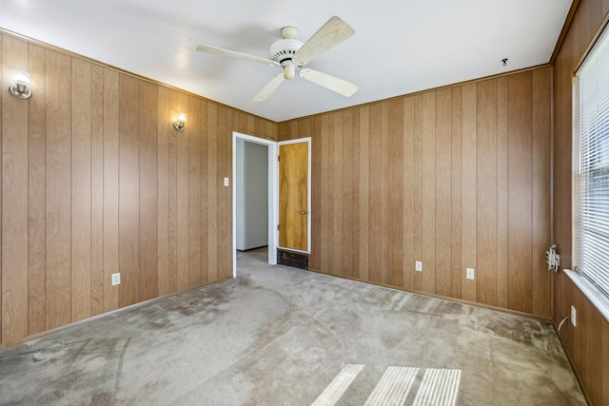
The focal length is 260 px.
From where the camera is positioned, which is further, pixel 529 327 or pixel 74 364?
pixel 529 327

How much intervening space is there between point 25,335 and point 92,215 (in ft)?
3.53

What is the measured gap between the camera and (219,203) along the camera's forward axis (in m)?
3.74

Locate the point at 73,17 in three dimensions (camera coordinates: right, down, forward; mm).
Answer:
(-1671, -1344, 1902)

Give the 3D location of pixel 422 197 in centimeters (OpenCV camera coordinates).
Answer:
(146, -7, 324)

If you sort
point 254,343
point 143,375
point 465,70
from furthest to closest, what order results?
point 465,70 → point 254,343 → point 143,375

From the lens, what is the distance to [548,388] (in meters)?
1.65

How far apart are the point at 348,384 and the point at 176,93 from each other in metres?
3.46

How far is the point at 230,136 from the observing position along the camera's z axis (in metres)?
3.85

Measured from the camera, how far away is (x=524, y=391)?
1629mm

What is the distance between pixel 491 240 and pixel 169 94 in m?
4.01

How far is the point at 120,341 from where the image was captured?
2191 mm

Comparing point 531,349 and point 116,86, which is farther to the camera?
point 116,86

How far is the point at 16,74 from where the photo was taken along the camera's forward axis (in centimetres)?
209

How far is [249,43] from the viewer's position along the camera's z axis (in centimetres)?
219

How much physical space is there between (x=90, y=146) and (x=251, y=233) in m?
3.69

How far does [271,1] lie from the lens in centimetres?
170

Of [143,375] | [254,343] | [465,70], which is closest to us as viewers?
[143,375]

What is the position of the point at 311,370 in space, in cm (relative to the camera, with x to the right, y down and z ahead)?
(5, 117, 183)

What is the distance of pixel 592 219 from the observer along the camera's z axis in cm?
165

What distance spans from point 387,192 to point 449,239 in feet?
3.02

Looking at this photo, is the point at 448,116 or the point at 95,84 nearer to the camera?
the point at 95,84

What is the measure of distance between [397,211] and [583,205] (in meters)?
1.78
